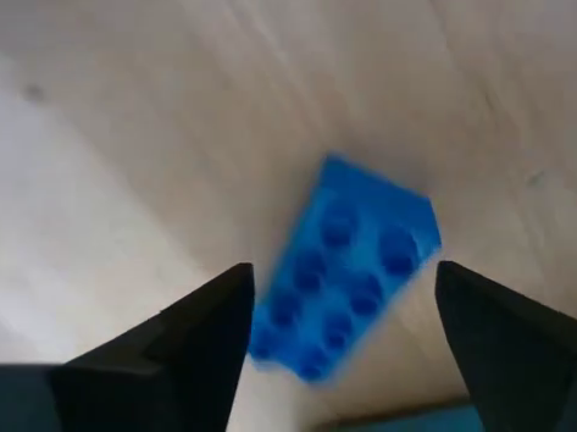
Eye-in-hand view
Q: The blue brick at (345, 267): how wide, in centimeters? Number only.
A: 3.0
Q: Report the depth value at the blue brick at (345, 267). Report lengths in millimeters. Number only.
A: 95
